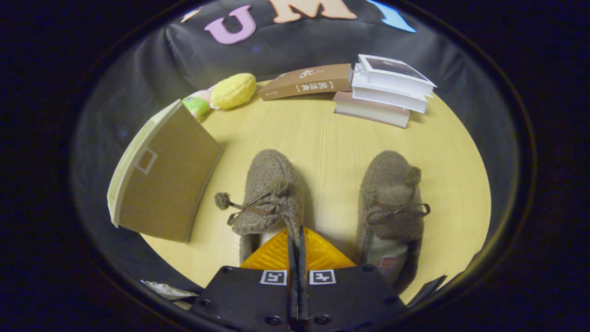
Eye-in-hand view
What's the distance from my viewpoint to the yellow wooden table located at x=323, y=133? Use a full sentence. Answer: The camera sees the yellow wooden table located at x=323, y=133 at a depth of 11.4 in.
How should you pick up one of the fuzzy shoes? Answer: Grip it gently by its opening, avoiding the bow.
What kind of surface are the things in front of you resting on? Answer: They are resting on a pale yellow, wood-look tabletop.
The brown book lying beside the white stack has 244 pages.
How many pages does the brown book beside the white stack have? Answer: The brown book beside the white stack has 244 pages.
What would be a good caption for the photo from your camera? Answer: A fisheye view of a pair of fuzzy brown shoes, some books and a soft yellow toy in front of a robot gripper.
